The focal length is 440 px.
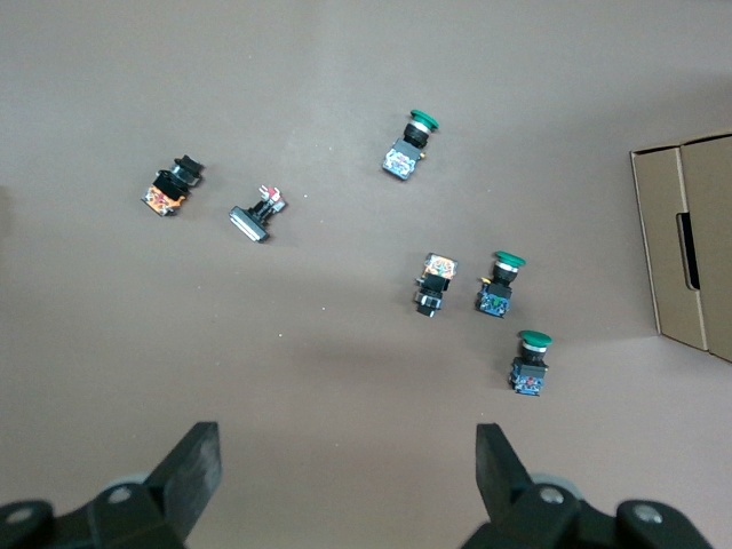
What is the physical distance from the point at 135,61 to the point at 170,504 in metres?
0.572

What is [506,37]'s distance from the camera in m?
0.526

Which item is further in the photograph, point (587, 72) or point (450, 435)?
point (450, 435)

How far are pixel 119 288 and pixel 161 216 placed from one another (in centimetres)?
11.1

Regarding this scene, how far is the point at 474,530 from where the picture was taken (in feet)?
2.029

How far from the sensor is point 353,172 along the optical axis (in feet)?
1.799

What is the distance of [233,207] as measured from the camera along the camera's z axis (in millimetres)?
532

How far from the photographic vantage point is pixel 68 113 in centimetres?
53.9

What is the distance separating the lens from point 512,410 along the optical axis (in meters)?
0.593

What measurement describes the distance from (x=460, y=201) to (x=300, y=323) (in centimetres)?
25.6

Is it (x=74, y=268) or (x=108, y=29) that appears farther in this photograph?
(x=74, y=268)

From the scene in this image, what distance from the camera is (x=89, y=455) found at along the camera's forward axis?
1.979ft

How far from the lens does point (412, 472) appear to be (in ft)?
1.988

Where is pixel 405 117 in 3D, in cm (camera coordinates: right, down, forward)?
(4.5, -19.4, 53.9)

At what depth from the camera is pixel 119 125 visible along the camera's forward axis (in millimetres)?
541

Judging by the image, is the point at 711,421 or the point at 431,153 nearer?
the point at 431,153

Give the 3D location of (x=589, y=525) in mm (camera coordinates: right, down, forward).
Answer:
(50, 57, 99)

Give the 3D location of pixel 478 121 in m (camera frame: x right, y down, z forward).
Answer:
(0.134, -0.189, 0.540)

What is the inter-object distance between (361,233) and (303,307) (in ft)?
0.396

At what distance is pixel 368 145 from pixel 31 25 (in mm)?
426

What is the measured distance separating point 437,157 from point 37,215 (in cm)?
51.1
